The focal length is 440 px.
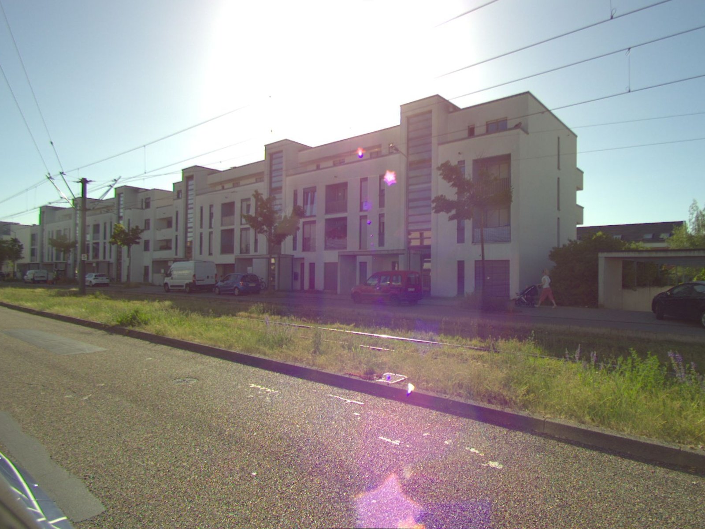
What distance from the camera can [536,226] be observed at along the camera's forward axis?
1077 inches

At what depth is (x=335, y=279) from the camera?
35069mm

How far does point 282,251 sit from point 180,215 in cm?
1892

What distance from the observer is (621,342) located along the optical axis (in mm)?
9562

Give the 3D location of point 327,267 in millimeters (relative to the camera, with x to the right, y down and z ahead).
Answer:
(-1966, 216, 35708)

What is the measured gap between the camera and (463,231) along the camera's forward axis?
1083 inches

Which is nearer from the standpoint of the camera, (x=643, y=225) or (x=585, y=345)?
(x=585, y=345)

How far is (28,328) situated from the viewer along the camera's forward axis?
38.7 ft

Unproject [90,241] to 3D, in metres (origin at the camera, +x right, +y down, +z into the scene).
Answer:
(-39.92, -3.40, 68.82)

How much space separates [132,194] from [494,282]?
54.7 m

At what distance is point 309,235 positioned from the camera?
37385 mm

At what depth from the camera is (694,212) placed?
48.8 m

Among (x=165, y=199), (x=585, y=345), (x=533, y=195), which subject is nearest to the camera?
(x=585, y=345)

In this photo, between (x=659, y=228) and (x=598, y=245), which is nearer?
(x=598, y=245)

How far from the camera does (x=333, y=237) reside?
36.6m

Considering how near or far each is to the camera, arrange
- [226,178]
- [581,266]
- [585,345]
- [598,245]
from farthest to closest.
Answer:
[226,178] > [598,245] > [581,266] > [585,345]

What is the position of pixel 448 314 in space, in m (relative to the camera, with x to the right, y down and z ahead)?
(3.87, 1.95, 17.48)

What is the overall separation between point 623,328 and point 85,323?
49.3 ft

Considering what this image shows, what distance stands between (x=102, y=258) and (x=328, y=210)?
4628 centimetres

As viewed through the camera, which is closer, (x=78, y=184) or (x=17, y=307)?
(x=17, y=307)

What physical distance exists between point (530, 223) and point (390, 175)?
1032 cm

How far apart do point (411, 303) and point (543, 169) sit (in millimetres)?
13746

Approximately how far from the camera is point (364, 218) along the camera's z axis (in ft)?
109
